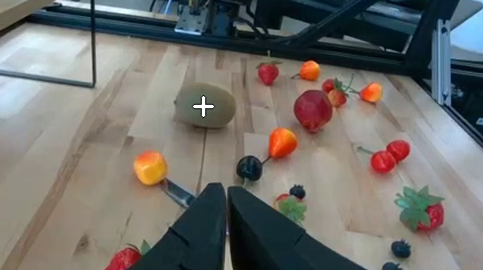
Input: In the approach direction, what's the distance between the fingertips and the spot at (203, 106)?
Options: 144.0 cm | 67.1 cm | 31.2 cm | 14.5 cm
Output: 31.2 cm
